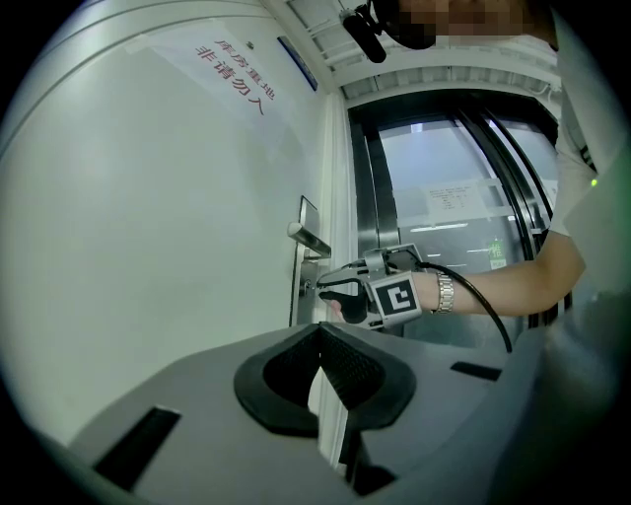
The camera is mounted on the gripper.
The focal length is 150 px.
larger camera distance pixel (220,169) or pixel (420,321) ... Pixel (420,321).
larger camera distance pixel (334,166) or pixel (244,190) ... Pixel (334,166).
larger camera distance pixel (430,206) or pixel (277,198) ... Pixel (430,206).
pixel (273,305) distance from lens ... 230 mm.
